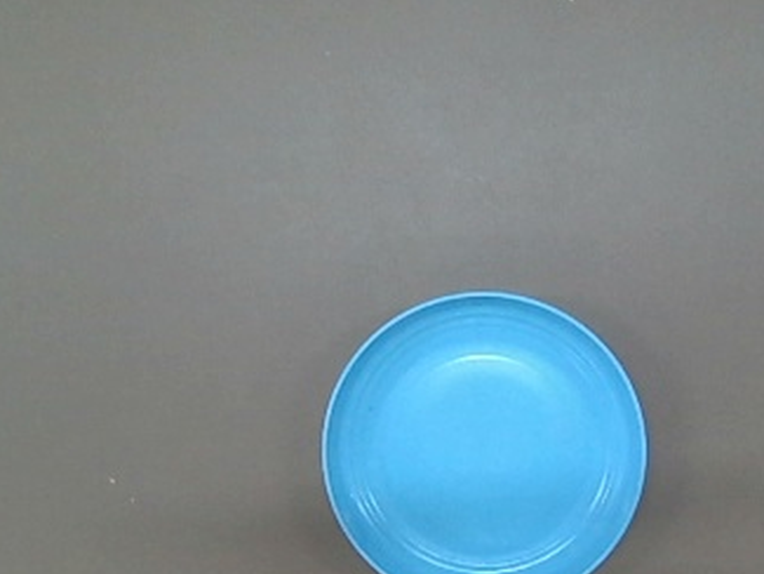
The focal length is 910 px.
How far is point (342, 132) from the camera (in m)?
0.56
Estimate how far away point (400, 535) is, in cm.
57.7
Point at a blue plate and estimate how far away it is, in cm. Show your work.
Location: (483, 426)
Edges: (323, 452), (645, 452)
Span in pixels = 645 - 323 = 322 px
Real span ≈ 19.6 cm
Distance from the camera = focal length · real span / span in pixels = 910 · 19.6 / 322 = 55.4 cm
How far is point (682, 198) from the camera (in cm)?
55.4
